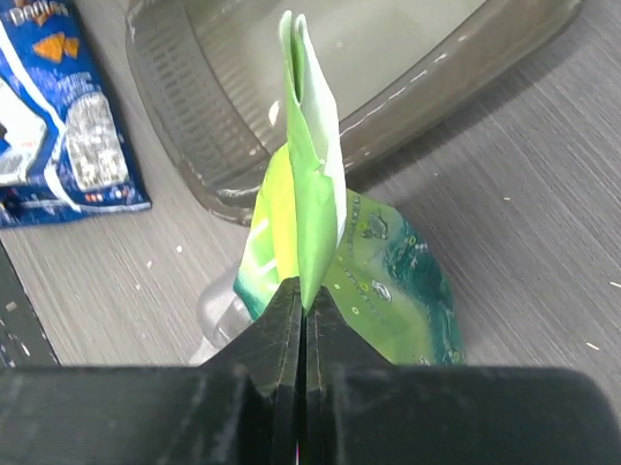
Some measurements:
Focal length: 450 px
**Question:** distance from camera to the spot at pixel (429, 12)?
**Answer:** The spot at pixel (429, 12) sits about 40.9 centimetres away.

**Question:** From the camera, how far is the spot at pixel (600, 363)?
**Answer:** Roughly 35.1 centimetres from the viewpoint.

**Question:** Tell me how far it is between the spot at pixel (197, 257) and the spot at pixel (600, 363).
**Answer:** They're about 36.8 centimetres apart.

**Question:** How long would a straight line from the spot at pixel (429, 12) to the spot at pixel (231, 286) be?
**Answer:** Best guess: 30.6 centimetres.

